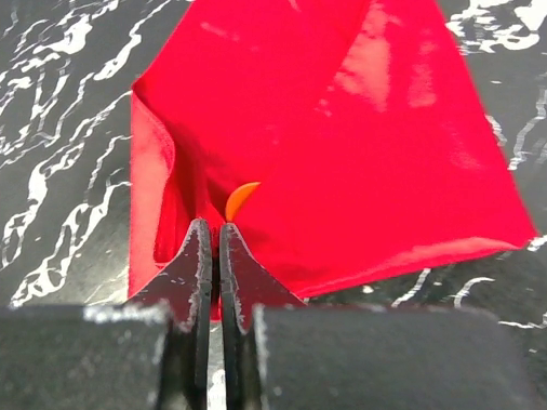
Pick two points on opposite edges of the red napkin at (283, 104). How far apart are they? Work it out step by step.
Actual size ≈ 25.4 cm
Edges: (132, 103), (481, 107)
Size in the image = √((481 − 132)² + (107 − 103)²) = 349 px
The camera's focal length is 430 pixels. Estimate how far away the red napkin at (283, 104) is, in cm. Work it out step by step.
Distance = focal length × actual size ÷ size in the image = 430 × 25.4 ÷ 349 = 31.3 cm
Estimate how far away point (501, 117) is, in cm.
28.7
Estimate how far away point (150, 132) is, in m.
0.33
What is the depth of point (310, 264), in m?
0.28
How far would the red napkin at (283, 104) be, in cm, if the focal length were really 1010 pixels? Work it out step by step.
Distance = focal length × actual size ÷ size in the image = 1010 × 25.4 ÷ 349 = 73.5 cm
